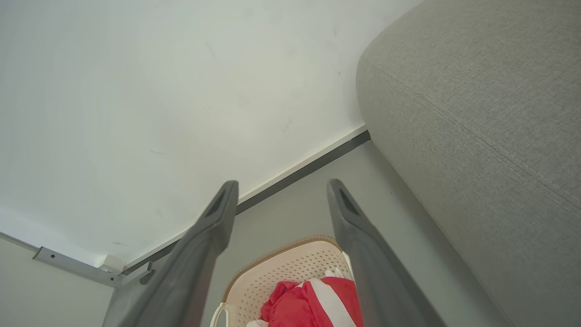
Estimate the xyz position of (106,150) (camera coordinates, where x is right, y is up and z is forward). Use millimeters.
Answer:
(-529, 88, 619)

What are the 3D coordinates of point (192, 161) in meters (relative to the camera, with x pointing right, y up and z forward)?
(-0.303, 0.062, 0.682)

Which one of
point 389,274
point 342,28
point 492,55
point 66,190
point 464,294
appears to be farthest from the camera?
point 66,190

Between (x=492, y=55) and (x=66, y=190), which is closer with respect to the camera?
(x=492, y=55)

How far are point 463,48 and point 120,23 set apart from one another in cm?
62.6

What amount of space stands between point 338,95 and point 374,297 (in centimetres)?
62.6

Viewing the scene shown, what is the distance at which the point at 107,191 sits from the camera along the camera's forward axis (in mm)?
707

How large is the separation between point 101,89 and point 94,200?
400 millimetres

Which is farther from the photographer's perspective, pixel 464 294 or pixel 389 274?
pixel 464 294

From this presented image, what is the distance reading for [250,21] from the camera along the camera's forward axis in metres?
0.482

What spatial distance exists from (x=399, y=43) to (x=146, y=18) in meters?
0.505

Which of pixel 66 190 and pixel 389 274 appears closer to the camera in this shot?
pixel 389 274

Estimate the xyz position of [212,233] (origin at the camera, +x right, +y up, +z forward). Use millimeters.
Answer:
(-31, -21, 87)

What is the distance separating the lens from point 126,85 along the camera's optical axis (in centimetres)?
52.4

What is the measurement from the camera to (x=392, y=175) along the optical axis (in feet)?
1.972

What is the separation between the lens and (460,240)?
0.281 m

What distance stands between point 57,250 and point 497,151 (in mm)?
1237

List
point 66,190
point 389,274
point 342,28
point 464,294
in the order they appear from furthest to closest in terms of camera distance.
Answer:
1. point 66,190
2. point 342,28
3. point 464,294
4. point 389,274

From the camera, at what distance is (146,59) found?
0.498 m

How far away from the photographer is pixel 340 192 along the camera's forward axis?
10.4cm

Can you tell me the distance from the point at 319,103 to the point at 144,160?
54.3cm

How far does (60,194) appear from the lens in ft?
2.249

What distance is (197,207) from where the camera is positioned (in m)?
0.800
